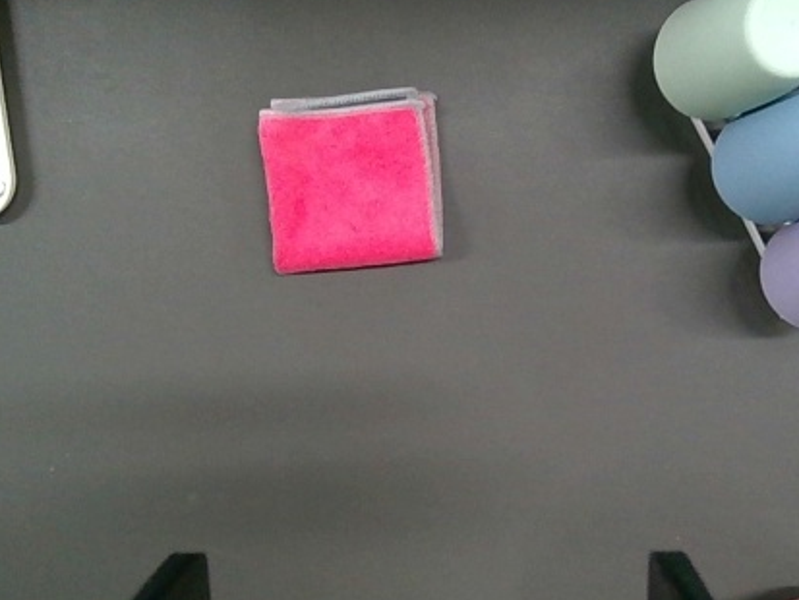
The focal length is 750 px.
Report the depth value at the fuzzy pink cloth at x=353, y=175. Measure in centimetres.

Around 53 centimetres.

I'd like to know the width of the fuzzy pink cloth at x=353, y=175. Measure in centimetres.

12 centimetres, roughly.

